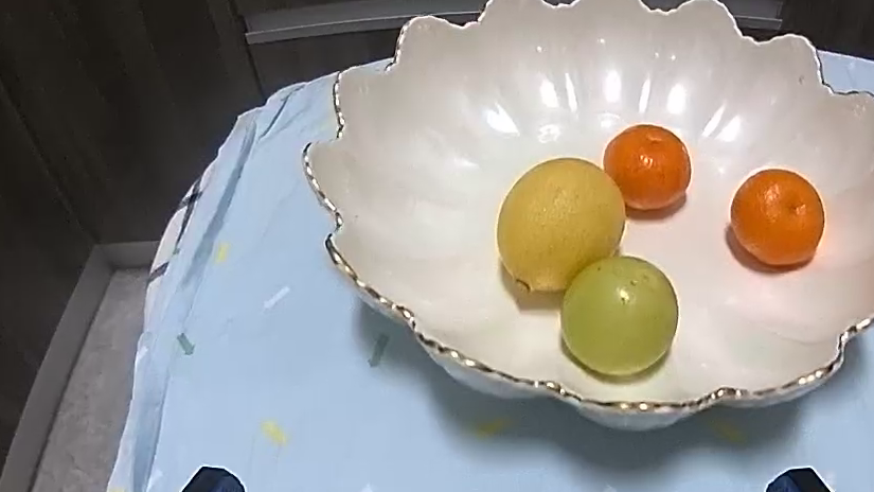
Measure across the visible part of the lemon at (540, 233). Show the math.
Physical size ≈ 5.9 cm
Opposite edges: (502, 262), (612, 181)
Size in the image = sqrt((612 - 502)^2 + (262 - 181)^2) = 137 px
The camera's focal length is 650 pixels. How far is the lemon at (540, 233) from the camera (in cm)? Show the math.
Distance from the camera = focal length * physical size / size in the image = 650 * 5.9 / 137 = 28.0 cm
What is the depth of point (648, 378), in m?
0.263
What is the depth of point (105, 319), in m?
0.925
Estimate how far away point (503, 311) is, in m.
0.293
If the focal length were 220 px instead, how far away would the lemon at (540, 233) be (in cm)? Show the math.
Distance from the camera = focal length * physical size / size in the image = 220 * 5.9 / 137 = 9.5 cm
